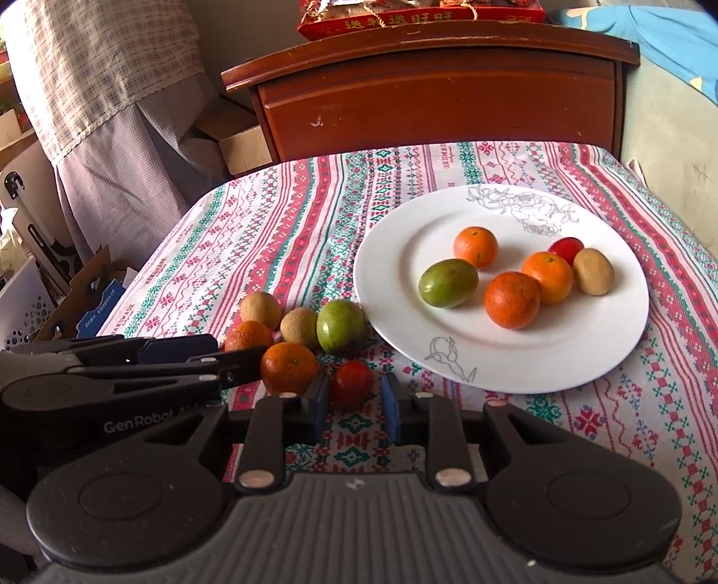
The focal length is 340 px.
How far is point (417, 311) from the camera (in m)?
0.195
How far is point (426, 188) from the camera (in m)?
0.311
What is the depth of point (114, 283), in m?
0.445
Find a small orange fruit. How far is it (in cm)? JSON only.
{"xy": [547, 268], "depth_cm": 16.9}
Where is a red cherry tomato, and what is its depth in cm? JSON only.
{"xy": [352, 380], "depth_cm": 15.2}
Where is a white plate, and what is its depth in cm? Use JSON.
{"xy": [577, 339], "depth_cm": 15.5}
